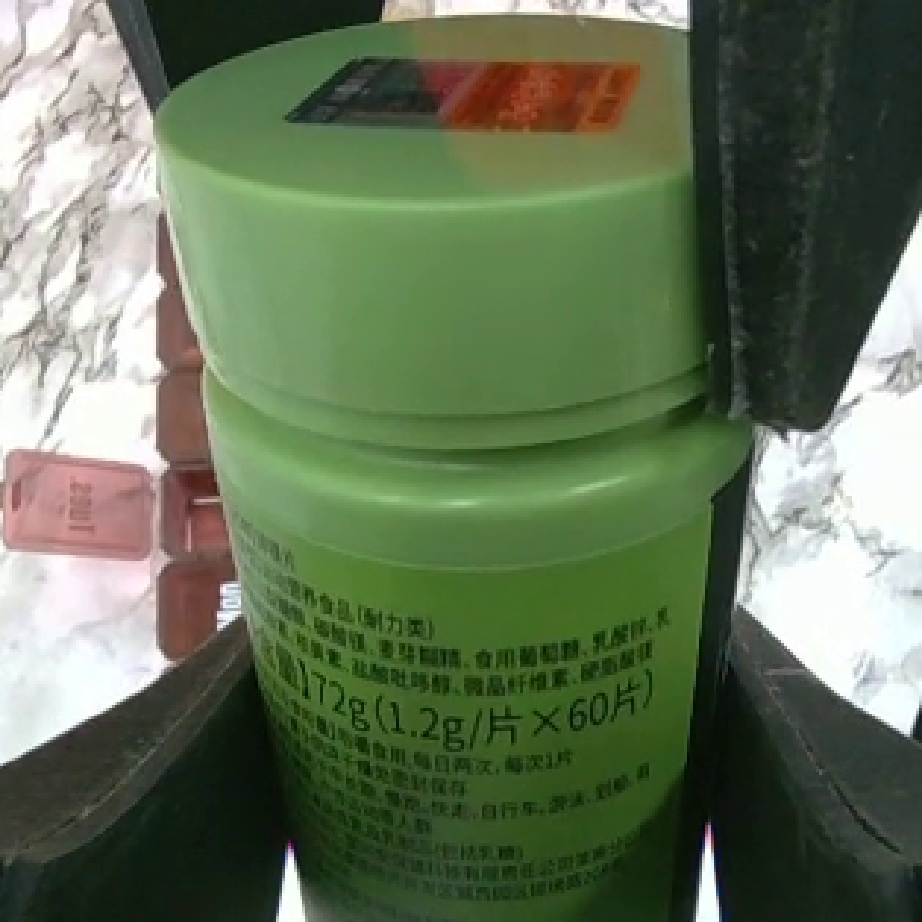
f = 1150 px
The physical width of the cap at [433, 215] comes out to 38 mm.
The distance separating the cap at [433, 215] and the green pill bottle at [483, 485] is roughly 21 mm.
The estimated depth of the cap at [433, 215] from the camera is 72 mm.
